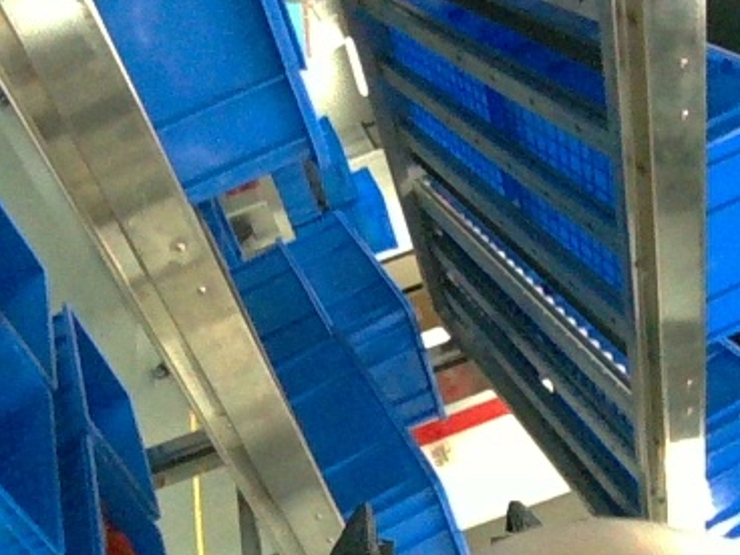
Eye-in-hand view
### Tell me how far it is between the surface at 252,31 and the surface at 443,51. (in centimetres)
roughly 66.1 cm

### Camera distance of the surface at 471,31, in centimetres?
roughly 134.7 cm

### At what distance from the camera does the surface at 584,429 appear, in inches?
roughly 62.9 in

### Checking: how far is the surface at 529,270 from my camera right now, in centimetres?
roughly 153.7 cm

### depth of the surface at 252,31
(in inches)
roughly 29.9 in

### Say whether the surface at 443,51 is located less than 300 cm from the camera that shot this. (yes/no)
yes

